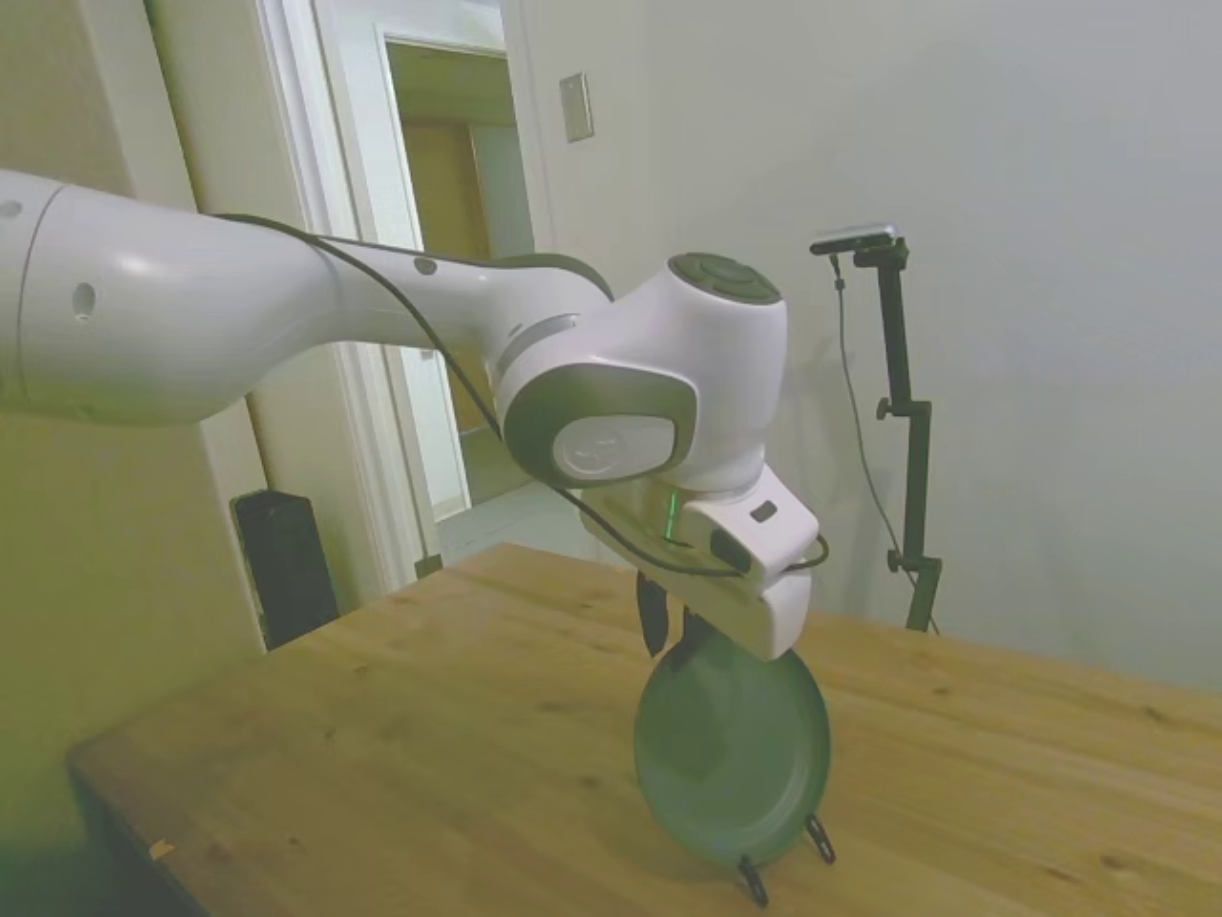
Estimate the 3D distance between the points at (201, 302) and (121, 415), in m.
0.065
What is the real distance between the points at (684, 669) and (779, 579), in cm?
16.7
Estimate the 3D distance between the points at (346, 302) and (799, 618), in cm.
35.3
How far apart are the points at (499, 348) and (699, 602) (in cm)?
23.5
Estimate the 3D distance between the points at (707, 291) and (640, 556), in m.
0.240
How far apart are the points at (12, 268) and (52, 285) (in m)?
0.016
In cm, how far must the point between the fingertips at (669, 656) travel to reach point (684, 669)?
2.6
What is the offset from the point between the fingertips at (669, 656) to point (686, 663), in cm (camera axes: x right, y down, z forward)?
1.1, -0.2, -3.2
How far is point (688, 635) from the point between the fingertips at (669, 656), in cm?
6.0
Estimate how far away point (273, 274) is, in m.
0.381
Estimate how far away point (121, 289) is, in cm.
31.8
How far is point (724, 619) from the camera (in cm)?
53.4
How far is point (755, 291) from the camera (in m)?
0.415
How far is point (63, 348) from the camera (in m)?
0.315
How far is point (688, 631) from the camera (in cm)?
58.5
